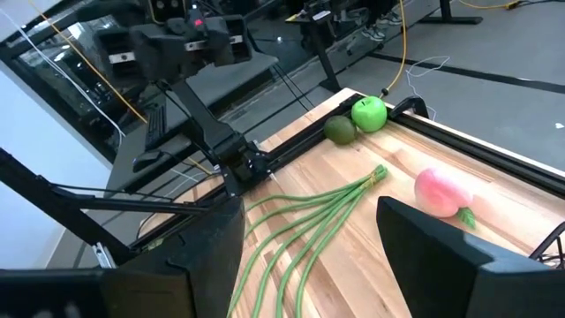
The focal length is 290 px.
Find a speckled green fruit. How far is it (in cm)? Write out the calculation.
Location: (369, 109)
Endpoints: (354, 122), (385, 106)
Size in the image = sqrt((385 - 354)^2 + (122 - 106)^2) = 35 px
Physical size ≈ 7.9 cm
Depth = focal length * physical size / size in the image = 290 * 7.9 / 35 = 65.5 cm
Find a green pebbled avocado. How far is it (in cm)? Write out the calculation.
Location: (340, 129)
Endpoints: (324, 130), (356, 130)
Size in the image = 356 - 324 = 32 px
Physical size ≈ 7.7 cm
Depth = focal length * physical size / size in the image = 290 * 7.7 / 32 = 69.8 cm
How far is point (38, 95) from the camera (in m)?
2.881
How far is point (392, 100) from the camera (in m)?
2.389
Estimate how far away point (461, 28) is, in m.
2.801
